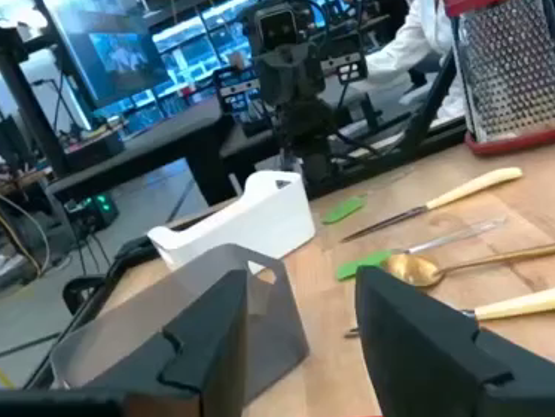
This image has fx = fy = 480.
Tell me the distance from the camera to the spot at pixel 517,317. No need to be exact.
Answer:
About 36 cm.
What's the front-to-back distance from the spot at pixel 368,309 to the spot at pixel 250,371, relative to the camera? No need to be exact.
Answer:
About 28 cm.
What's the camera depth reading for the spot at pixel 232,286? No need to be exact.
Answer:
About 9 cm.
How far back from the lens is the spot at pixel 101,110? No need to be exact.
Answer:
About 103 cm.
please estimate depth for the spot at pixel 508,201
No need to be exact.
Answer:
About 51 cm.
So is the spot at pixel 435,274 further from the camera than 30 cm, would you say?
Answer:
Yes.
